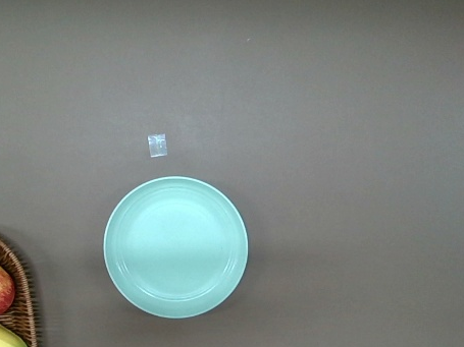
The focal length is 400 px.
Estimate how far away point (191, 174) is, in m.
0.55
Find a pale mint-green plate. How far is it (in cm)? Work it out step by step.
Position in the image: (175, 235)
Edges: (104, 247), (247, 247)
Apparent size = 247 - 104 = 143 px
Actual size ≈ 19.6 cm
Depth = focal length * actual size / apparent size = 400 * 19.6 / 143 = 54.8 cm
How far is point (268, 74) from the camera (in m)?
0.53
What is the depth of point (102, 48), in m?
0.53
